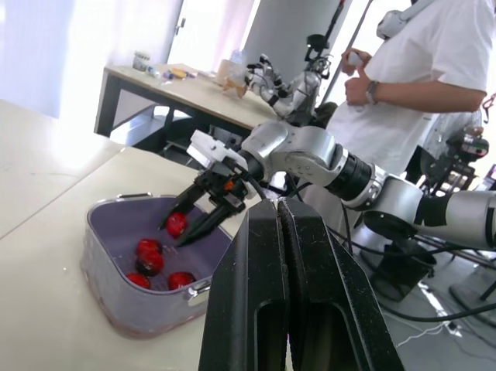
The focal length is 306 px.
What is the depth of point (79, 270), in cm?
34.0
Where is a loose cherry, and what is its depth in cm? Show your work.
Pixel: (176, 225)
Opposite edges: (168, 233), (183, 214)
Size in the image = √((183 − 168)² + (233 − 214)²) = 24 px
Actual size ≈ 2.9 cm
Distance = focal length × actual size ÷ size in the image = 306 × 2.9 ÷ 24 = 37.0 cm
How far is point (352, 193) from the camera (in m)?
0.39
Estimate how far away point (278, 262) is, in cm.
6.4
